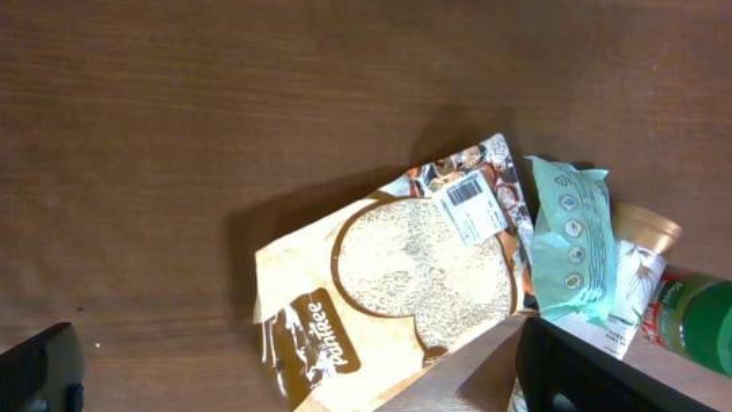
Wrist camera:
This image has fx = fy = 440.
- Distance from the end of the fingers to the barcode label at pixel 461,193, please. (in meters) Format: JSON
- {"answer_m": 0.268}
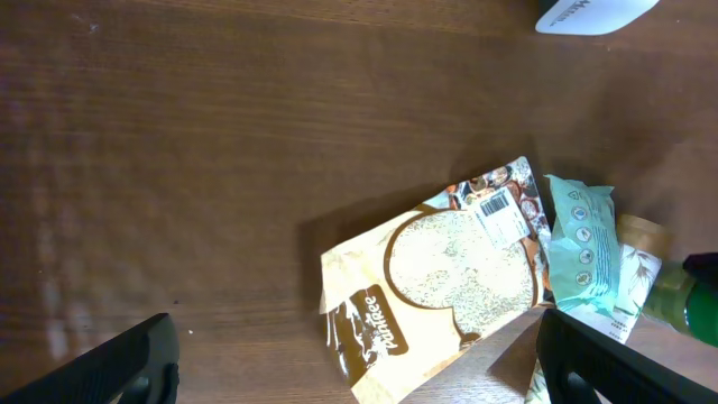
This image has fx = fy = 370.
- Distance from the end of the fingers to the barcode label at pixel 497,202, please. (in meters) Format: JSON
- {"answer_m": 0.270}
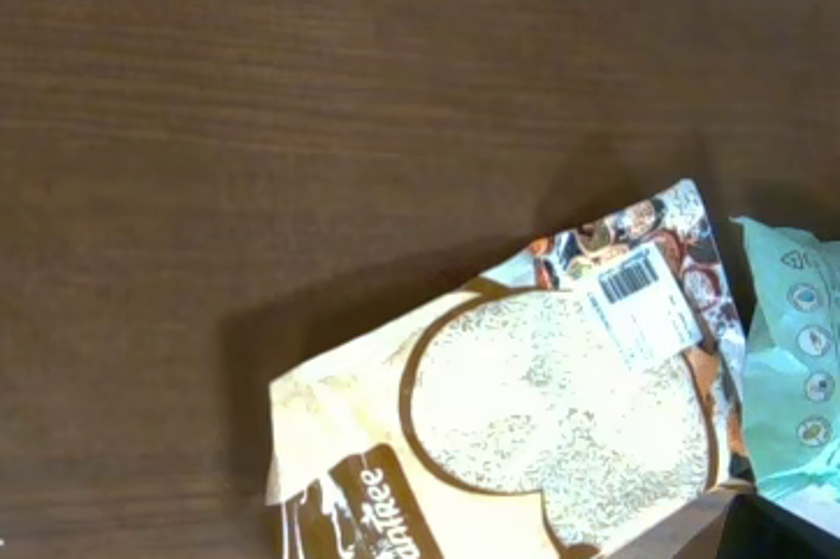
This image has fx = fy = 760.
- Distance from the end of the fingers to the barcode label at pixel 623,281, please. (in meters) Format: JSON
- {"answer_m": 0.268}
